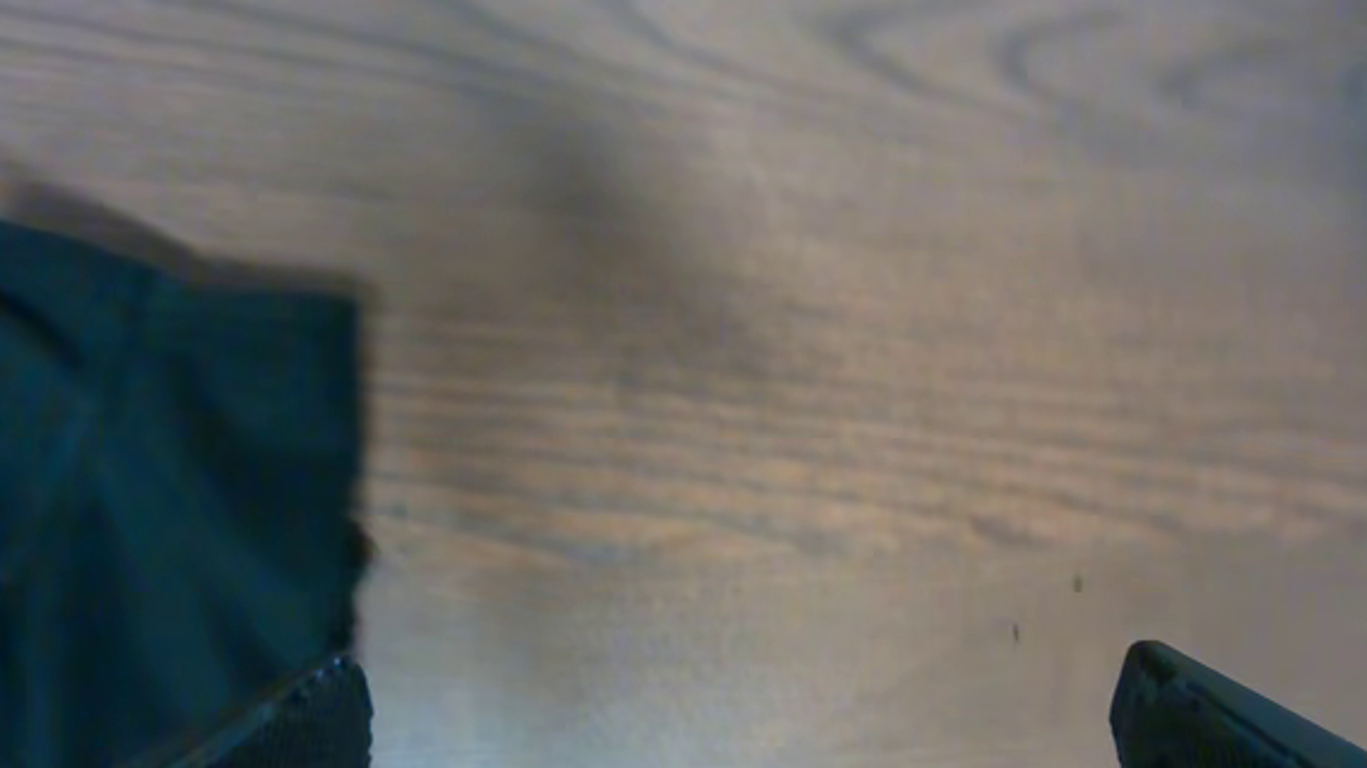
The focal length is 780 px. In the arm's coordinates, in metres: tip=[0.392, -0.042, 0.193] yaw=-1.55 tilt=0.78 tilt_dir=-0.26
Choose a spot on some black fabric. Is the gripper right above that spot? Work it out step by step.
Black fabric: at (155, 420)
Spot straight below the gripper: (573, 654)
Error right in the image ≈ -0.132 m
Error up in the image ≈ 0.067 m
Image right, in the arm's axes = (cos(yaw), sin(yaw)) = (cos(-1.55), sin(-1.55)) = (0.021, -1.000)
Image up, in the arm's axes = (-sin(yaw), cos(yaw)) = (1.000, 0.021)
Move = error right * image right + error up * image up = -0.132 * (0.021, -1.000) + 0.067 * (1.000, 0.021) = (0.064, 0.133) m
Goal = tip + move = (0.392, -0.042) + (0.064, 0.133) = (0.456, 0.091) m
Length of the move = sqrt(0.064^2 + 0.133^2) = 0.148 m
Lined up (within 0.02 m)? 0.148 >= 0.02, so no
